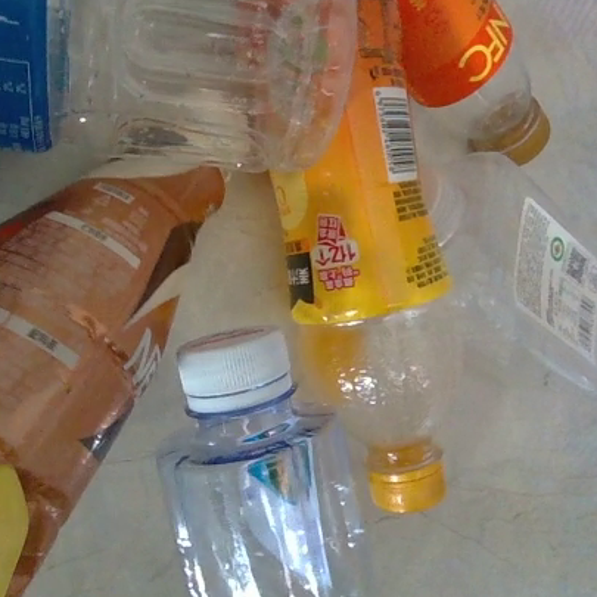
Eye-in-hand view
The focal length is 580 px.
Which of the orange-labelled bottle at (450, 11) or the yellow-labelled bottle at (361, 217) has the larger y coordinate if y increases upward in the image?
=> the orange-labelled bottle
Suppose the planner flips the frame vertically. Which side, right or left, holds the orange-labelled bottle at (450, 11)?
=> right
